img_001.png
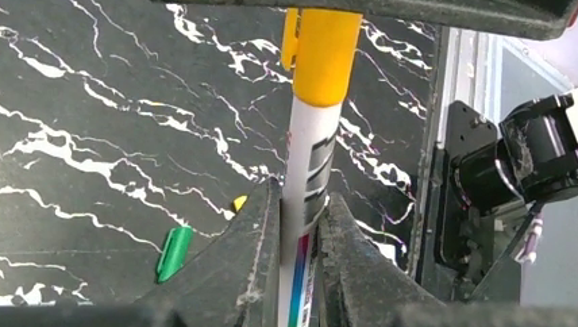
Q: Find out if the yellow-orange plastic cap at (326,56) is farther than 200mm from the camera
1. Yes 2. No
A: 2
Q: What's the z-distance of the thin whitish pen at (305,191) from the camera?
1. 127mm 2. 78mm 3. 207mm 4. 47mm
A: 1
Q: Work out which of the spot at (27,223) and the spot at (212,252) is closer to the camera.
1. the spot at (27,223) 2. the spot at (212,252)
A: 2
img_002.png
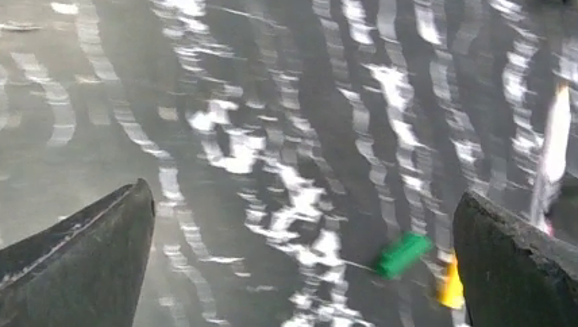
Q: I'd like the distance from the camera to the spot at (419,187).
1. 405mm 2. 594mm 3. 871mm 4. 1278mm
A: 1
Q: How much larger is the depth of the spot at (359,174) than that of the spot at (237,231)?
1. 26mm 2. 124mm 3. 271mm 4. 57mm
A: 4
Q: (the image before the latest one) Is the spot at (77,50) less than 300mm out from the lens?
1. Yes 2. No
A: 2
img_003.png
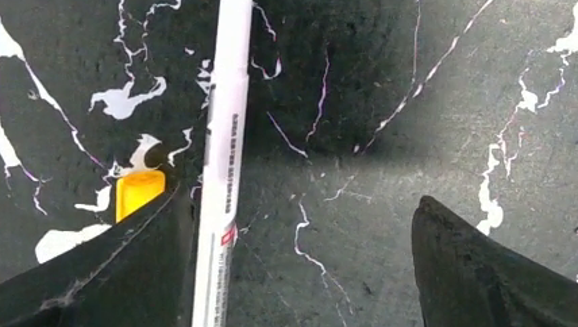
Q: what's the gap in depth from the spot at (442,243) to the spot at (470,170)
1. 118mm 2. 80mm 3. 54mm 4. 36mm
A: 3
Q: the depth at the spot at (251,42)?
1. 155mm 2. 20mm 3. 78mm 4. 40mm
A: 1
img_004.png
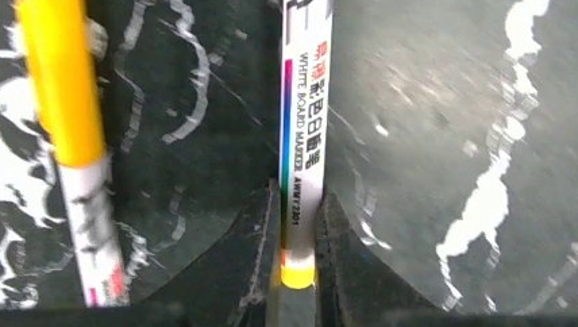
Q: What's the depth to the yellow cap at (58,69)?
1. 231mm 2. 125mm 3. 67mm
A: 2
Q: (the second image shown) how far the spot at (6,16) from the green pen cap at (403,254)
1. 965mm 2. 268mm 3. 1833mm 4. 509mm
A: 2
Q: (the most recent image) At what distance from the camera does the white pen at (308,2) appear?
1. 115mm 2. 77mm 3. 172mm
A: 1
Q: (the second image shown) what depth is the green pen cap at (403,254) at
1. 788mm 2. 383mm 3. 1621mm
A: 2
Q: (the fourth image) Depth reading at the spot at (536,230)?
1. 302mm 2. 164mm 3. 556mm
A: 2
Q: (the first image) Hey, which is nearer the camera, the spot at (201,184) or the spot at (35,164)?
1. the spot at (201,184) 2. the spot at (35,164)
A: 2
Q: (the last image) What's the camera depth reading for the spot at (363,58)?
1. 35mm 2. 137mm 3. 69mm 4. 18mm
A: 2
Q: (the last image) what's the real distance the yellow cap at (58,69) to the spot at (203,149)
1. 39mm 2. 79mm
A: 1
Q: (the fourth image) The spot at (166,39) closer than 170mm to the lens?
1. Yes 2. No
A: 1
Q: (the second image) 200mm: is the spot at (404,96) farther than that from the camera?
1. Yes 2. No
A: 1
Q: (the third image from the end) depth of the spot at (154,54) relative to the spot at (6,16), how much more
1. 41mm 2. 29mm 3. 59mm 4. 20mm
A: 1
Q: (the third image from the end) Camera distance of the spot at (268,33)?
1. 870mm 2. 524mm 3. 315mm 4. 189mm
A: 3
